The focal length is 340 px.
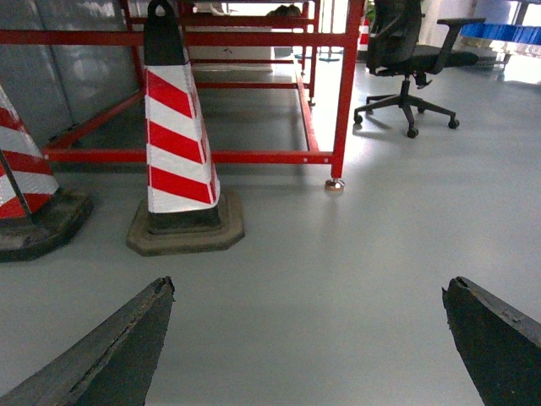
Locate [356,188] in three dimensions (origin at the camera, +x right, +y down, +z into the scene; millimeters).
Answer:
(333, -92, 1404)

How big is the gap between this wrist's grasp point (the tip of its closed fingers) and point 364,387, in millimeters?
692

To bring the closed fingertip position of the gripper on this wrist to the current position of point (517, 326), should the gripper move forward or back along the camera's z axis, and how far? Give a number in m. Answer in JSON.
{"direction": "back", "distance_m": 0.028}

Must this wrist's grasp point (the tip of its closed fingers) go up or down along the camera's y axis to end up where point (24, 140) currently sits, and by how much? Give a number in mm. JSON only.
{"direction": "up", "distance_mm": 233}

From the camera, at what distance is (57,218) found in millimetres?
1073

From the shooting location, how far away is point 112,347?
0.242 feet

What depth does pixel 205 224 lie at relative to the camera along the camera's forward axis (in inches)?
42.41

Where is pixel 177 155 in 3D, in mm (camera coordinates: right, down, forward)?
(-285, -160, 977)

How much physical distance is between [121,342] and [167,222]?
1.02 m

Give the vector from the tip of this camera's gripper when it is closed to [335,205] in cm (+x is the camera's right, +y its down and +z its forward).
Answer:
(21.4, -4.0, 117.7)

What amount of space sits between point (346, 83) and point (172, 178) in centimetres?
67.0

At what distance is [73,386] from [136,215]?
1.19 metres

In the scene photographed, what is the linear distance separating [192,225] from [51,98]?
1125mm

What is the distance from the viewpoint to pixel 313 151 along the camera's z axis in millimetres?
1375

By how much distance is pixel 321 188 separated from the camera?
4.599 ft

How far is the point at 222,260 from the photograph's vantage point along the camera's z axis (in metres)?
1.00

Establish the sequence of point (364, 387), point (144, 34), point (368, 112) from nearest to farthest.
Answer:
point (364, 387) → point (144, 34) → point (368, 112)

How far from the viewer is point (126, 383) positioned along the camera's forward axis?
0.08 metres

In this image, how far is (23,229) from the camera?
1.01m

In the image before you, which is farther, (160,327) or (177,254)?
(177,254)

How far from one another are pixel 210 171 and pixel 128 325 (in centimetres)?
99.4

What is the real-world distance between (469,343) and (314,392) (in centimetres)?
67.3

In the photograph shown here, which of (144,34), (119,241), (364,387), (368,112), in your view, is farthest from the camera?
(368,112)

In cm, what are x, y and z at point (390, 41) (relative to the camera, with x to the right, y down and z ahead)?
(63.7, -94.6, 187.3)

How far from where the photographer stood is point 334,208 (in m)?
1.26

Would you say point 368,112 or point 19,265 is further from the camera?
point 368,112

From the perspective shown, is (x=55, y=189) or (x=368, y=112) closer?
(x=55, y=189)
